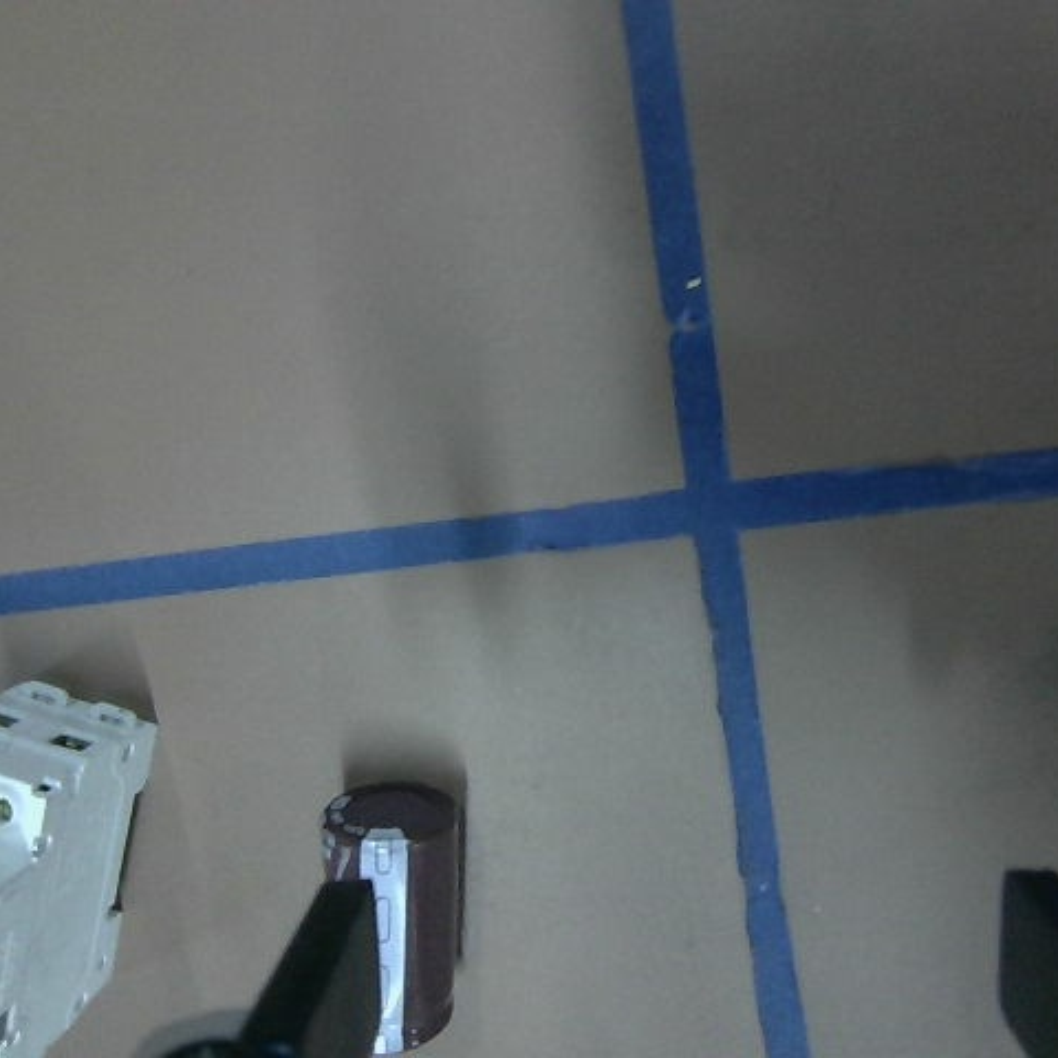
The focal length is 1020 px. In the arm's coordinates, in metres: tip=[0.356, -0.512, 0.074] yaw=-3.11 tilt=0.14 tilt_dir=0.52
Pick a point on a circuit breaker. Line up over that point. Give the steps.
Circuit breaker: at (1, 860)
Where the gripper would land: (696, 729)
Error right in the picture ≈ -0.139 m
Error up in the picture ≈ -0.016 m
Picture right, in the arm's axes = (cos(yaw), sin(yaw)) = (cos(-3.11), sin(-3.11)) = (-1.000, -0.032)
Picture up, in the arm's axes = (-sin(yaw), cos(yaw)) = (0.032, -1.000)
Move = error right · picture right + error up · picture up = -0.139 · (-1.000, -0.032) + (-0.016) · (0.032, -1.000) = (0.138, 0.020) m
Goal = tip + move = (0.356, -0.512) + (0.138, 0.020) = (0.494, -0.492) m
Length of the move = √(0.138² + 0.020²) = 0.139 m
Already lined up (within 0.02 m)? 0.139 ≥ 0.02, so no
